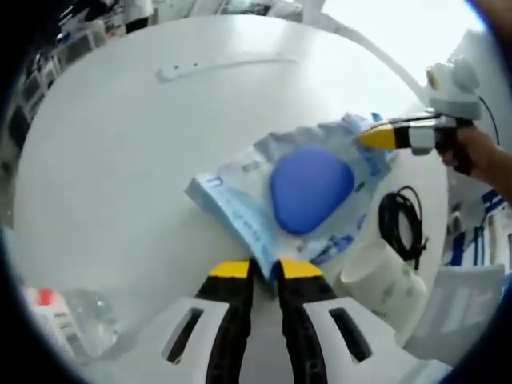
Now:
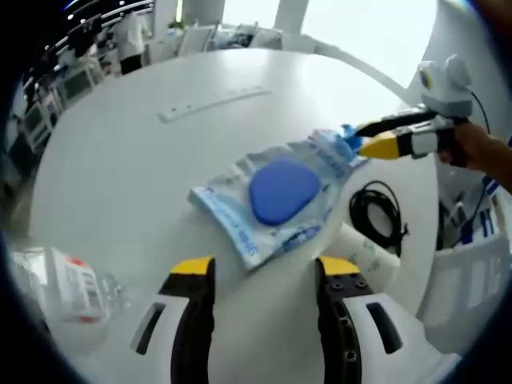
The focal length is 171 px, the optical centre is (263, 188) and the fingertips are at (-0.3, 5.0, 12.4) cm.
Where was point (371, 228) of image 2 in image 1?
[399, 241]
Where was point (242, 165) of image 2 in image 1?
[262, 148]
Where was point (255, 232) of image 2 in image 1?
[277, 245]
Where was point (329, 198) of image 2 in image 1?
[363, 201]
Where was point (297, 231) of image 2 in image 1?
[327, 244]
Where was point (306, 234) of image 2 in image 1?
[337, 247]
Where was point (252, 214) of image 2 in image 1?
[273, 218]
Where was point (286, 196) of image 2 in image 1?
[316, 195]
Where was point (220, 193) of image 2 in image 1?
[232, 185]
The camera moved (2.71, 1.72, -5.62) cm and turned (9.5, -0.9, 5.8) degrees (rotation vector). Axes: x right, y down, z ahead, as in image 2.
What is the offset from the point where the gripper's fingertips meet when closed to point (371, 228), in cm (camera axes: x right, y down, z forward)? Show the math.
In image 1: (399, 241)
Lens distortion: too large to triangulate
Depth by eye ≈ 19.6 cm
Right of the camera ≈ 14.9 cm
Down from the camera ≈ 5.5 cm
From the fingertips = (right, down, depth) - fingertips = (14.9, 5.5, 19.6) - (-0.3, 5.0, 12.4) = (15.2, 0.5, 7.2) cm
Between the fingers? no
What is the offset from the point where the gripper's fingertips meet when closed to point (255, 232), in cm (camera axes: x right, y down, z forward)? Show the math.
In image 1: (277, 245)
Lens distortion: small
Corrected for the turn = (277, 245) rotated by (-9.5, 0.9, -5.8) degrees = (288, 277)
Disparity in y = 277 - 232 = 45 px
Pixels from centre = 277 - 188 = 89 px
Depth = (focal length * move down - pixels from centre * move ahead) / disparity = (171 * 1.72 - 89 * (-5.62)) / 45 = (294.12 - (-500.18)) / 45 = 794.3 / 45 = 17.7 cm
Right of the camera ≈ -0.8 cm
Down from the camera ≈ 4.7 cm
From the fingertips = (right, down, depth) - fingertips = (-0.8, 4.7, 17.7) - (-0.3, 5.0, 12.4) = (-0.5, -0.3, 5.3) cm
Between the fingers? no
